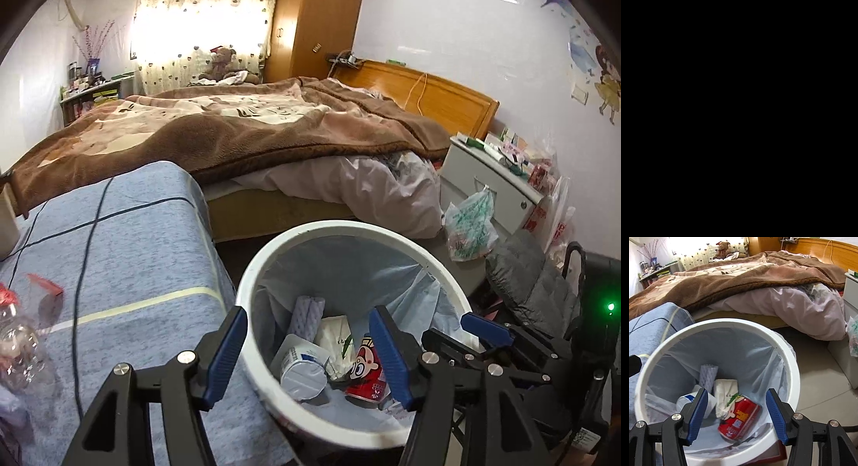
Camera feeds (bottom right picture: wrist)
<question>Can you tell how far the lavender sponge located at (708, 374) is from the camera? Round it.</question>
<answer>Roughly 26 centimetres.</answer>
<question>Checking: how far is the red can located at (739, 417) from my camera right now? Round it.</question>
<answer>Roughly 21 centimetres.</answer>
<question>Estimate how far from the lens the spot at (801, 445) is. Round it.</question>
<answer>Roughly 5 centimetres.</answer>
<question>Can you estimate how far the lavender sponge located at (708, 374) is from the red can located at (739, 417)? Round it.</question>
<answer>Roughly 11 centimetres.</answer>
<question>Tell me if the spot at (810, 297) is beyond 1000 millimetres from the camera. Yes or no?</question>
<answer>No.</answer>
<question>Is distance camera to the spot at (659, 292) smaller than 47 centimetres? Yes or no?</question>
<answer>No.</answer>
